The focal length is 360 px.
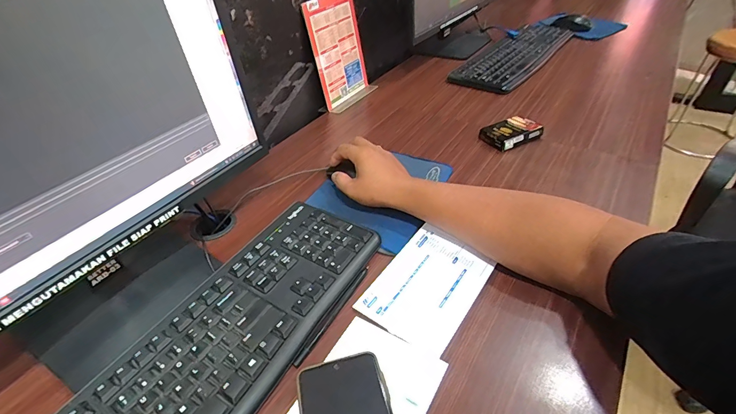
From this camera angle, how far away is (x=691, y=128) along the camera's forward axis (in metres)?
2.155

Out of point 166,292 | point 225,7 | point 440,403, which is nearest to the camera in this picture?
point 440,403

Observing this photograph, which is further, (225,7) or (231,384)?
(225,7)

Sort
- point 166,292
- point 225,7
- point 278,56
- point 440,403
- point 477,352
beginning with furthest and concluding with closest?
point 278,56 → point 225,7 → point 166,292 → point 477,352 → point 440,403

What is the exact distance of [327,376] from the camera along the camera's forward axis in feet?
1.092

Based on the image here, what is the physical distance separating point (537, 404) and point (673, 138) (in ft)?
8.077

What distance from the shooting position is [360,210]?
1.738 feet

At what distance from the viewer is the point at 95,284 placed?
433 mm

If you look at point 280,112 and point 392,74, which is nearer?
point 280,112

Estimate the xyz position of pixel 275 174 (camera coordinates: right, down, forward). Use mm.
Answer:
(-161, -58, 635)

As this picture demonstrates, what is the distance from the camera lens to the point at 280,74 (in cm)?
68.5

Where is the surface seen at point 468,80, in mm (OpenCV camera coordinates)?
(230, -290, 831)

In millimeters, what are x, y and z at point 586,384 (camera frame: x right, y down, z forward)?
(199, 162, 330)

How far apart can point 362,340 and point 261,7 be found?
55.5cm

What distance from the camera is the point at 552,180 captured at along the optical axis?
57.6 cm

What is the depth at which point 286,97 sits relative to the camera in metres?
0.721

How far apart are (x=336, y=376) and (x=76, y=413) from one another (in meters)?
0.235

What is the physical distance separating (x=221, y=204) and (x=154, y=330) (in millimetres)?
230

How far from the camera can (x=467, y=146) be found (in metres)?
0.649

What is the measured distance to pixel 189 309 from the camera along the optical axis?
400 mm

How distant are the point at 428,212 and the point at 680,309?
0.255 metres

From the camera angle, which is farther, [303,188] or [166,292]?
[303,188]

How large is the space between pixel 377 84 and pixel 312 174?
0.383 m
